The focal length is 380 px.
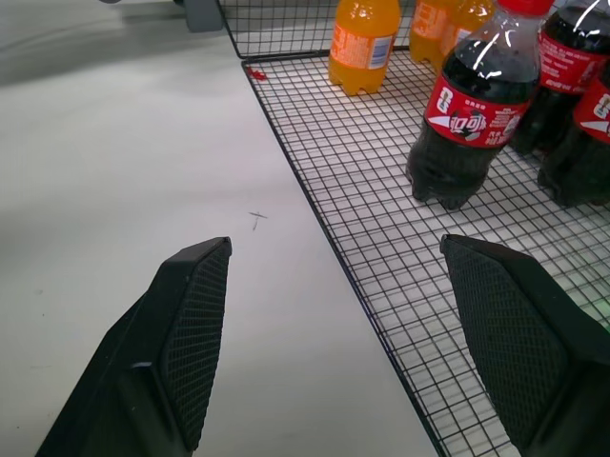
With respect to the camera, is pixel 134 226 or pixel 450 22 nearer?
pixel 134 226

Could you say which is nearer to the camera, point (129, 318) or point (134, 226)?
point (129, 318)

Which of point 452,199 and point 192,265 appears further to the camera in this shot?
point 452,199

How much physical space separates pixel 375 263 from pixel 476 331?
0.590 ft

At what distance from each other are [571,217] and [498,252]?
0.945 ft

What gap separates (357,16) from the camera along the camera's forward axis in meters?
0.341

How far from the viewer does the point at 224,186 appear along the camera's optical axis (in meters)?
0.296

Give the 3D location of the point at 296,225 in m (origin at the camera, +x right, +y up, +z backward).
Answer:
(-0.003, 0.001, -0.278)

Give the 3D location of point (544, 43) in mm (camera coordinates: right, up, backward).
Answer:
(191, 143, -293)

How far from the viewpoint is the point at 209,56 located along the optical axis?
0.425 m

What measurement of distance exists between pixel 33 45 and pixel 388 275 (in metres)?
0.443

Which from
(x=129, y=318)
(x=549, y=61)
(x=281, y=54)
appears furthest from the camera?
(x=281, y=54)

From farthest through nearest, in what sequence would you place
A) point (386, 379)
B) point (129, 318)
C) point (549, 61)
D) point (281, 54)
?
point (281, 54)
point (549, 61)
point (386, 379)
point (129, 318)

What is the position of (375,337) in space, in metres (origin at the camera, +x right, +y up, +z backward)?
(0.044, -0.067, -0.226)

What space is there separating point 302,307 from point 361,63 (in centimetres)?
25.9

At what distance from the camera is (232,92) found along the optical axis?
383 millimetres

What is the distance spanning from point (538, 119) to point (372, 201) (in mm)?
169

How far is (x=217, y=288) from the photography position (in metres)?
0.089

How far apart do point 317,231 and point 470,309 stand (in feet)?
0.630

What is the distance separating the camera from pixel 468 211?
0.303 metres

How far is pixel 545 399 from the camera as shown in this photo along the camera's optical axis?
0.204 ft

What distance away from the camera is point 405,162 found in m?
0.337

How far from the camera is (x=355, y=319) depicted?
9.16 inches
